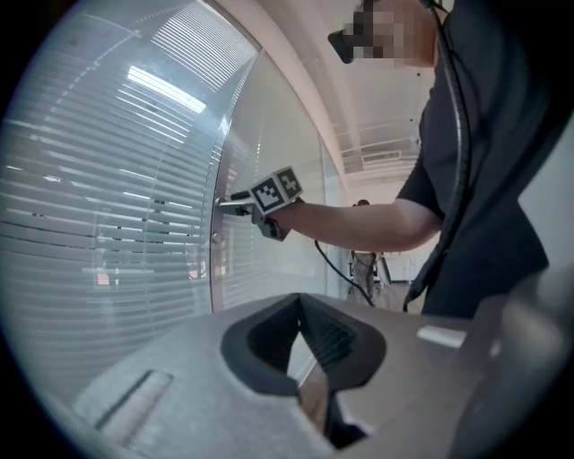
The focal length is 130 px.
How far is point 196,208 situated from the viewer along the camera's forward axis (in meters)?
0.292

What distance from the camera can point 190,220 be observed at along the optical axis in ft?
0.910

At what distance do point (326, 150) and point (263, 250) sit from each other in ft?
5.517

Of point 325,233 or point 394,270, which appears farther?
point 394,270

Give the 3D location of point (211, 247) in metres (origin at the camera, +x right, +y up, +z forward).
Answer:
(-0.195, -0.048, 0.311)

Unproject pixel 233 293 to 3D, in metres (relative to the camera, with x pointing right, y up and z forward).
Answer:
(-0.159, -0.187, 0.353)

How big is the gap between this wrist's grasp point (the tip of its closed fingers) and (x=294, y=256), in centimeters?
58.3

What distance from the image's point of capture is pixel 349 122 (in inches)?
83.32

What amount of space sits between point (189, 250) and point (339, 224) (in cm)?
33.0

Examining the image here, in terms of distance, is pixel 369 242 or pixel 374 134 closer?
pixel 369 242

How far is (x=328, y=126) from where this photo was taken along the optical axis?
6.463 ft

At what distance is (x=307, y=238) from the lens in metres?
0.845

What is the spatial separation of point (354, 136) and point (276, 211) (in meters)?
3.235

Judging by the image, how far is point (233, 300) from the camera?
13.68 inches

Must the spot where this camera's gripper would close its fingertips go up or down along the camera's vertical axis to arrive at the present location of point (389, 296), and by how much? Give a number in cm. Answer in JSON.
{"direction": "down", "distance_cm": 113.2}

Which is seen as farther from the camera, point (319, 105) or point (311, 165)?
point (319, 105)

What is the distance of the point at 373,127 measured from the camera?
6.919 ft

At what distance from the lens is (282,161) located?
64.7 cm

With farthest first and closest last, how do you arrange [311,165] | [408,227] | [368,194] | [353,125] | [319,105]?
1. [368,194]
2. [353,125]
3. [319,105]
4. [311,165]
5. [408,227]

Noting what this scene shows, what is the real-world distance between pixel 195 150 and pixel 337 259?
5.443 ft

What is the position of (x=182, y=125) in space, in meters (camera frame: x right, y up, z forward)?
(-0.273, 0.267, 0.242)

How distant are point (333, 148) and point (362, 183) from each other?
1.571m

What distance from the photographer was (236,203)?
298 millimetres

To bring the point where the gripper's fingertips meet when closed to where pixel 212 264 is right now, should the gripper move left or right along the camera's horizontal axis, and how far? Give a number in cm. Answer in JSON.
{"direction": "left", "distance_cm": 20.1}

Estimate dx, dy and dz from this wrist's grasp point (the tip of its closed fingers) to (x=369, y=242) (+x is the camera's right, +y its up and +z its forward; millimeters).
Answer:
(145, 28, 122)

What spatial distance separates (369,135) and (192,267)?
3.526 meters

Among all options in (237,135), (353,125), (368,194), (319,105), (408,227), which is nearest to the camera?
(408,227)
